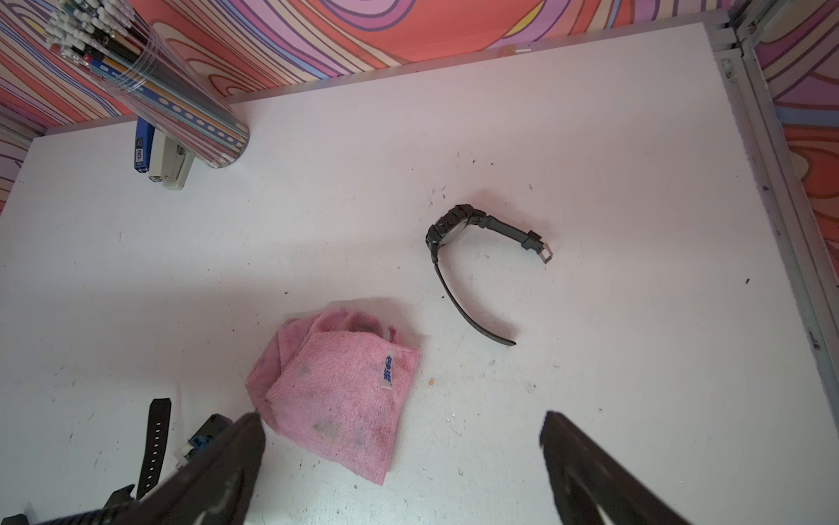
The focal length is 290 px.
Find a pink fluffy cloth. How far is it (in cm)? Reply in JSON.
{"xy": [327, 383], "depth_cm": 28.5}
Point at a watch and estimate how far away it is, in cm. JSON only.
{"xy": [461, 215], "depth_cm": 30.2}
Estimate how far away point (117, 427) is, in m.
0.37
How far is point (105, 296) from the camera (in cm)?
43.1
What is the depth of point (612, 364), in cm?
27.1
